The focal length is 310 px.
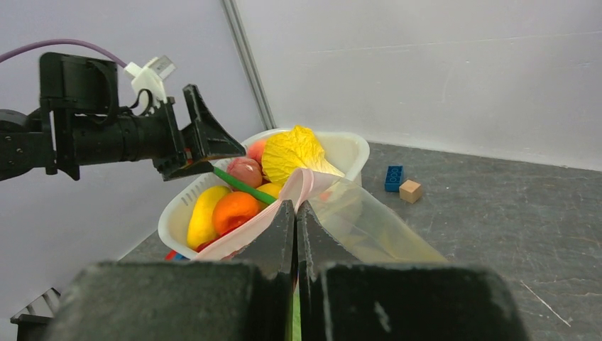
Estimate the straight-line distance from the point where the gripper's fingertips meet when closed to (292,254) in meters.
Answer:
0.06

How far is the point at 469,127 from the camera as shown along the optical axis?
667 millimetres

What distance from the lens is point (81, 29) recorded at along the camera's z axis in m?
0.62

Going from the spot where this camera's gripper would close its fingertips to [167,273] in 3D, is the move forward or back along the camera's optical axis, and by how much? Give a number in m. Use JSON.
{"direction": "back", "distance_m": 0.116}

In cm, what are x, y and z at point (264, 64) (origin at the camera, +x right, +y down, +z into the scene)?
(-10.6, -32.4, 92.7)

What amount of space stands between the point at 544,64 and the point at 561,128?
0.13 m

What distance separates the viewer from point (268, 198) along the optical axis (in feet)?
1.67

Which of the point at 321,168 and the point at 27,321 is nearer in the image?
the point at 27,321

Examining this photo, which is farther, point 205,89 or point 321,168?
point 205,89

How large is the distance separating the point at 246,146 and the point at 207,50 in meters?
0.37

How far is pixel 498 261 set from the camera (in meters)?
0.46

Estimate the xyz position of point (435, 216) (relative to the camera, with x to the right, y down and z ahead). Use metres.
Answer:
(0.247, 0.081, 0.555)

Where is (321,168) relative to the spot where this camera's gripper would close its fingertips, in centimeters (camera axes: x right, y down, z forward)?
(4.4, -2.2, 43.1)

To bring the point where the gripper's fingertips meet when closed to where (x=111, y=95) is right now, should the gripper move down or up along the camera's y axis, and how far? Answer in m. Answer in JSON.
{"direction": "up", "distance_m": 0.101}

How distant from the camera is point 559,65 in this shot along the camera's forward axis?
1.696ft

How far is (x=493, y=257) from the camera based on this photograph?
462mm

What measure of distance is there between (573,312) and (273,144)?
48.8 centimetres

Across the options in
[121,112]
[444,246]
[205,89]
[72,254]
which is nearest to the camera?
[121,112]

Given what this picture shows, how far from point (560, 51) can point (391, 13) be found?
0.990ft

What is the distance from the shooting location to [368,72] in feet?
2.42

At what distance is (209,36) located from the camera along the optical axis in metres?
0.84

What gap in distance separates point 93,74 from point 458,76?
62.8 centimetres

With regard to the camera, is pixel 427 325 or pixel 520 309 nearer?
pixel 427 325

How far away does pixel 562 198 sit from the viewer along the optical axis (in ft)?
1.69

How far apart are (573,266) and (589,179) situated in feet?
0.68

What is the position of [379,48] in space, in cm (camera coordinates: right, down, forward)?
(18.0, -27.7, 68.9)

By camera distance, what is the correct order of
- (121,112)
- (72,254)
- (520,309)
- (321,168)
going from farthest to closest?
(72,254) → (321,168) → (520,309) → (121,112)
